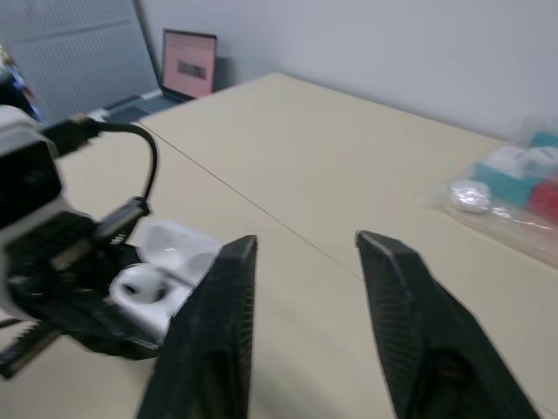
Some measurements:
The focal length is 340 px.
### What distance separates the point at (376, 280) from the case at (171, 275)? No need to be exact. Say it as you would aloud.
eleven centimetres

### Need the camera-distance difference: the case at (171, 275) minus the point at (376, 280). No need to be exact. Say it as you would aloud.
eight centimetres

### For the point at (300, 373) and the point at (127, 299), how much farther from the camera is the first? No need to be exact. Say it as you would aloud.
thirteen centimetres

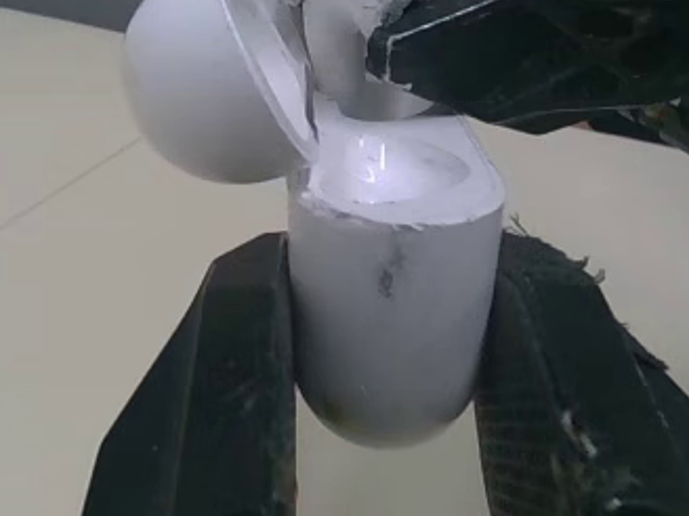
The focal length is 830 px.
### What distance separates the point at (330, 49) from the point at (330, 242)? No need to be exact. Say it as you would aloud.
two centimetres

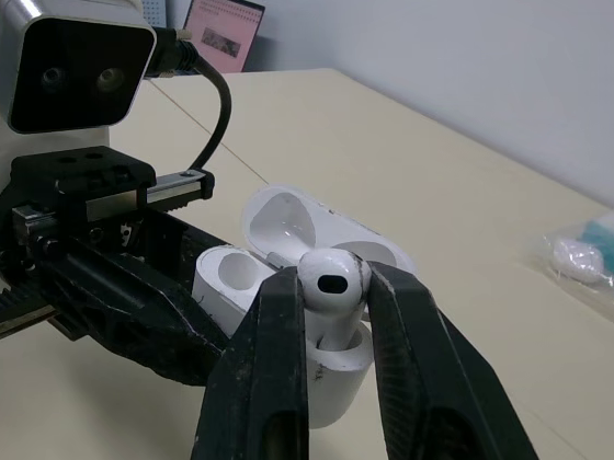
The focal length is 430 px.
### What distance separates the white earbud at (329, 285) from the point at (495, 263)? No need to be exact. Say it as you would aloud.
thirty-eight centimetres

